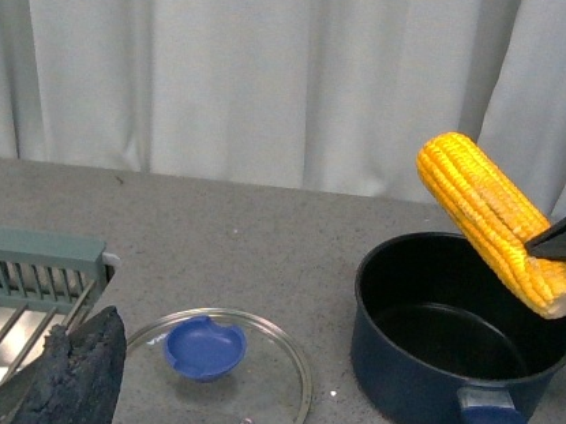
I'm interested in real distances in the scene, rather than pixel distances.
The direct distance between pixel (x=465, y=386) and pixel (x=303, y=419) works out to 126 millimeters.
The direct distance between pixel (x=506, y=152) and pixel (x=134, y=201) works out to 455 millimeters.
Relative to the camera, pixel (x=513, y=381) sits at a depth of 348 millimeters.
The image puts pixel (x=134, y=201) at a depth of 678 millimeters.
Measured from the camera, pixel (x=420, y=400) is 381 millimeters away.
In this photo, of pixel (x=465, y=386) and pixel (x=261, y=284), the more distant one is pixel (x=261, y=284).
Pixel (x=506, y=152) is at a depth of 645 millimeters.
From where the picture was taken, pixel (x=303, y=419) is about 408 millimeters away.
